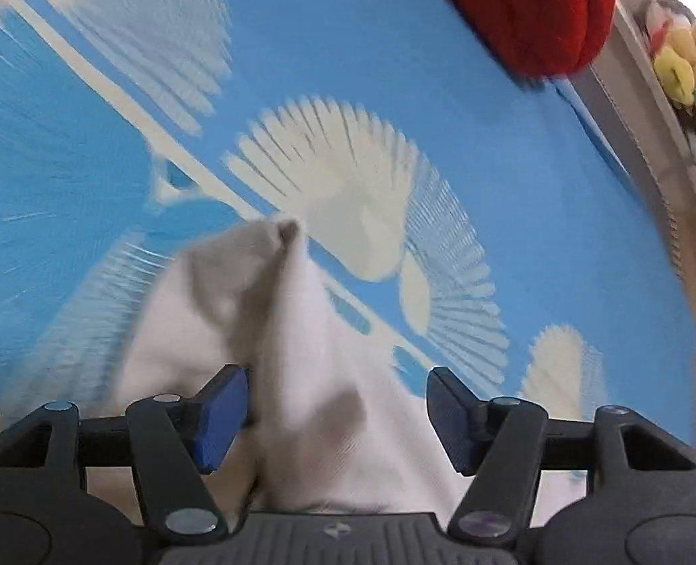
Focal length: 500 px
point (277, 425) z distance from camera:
7.2 inches
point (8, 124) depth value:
6.9 inches
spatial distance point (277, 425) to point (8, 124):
6.8 inches
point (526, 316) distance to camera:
17.6 inches
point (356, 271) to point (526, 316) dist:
8.5 inches
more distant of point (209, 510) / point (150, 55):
point (150, 55)
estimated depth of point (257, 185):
10.6 inches
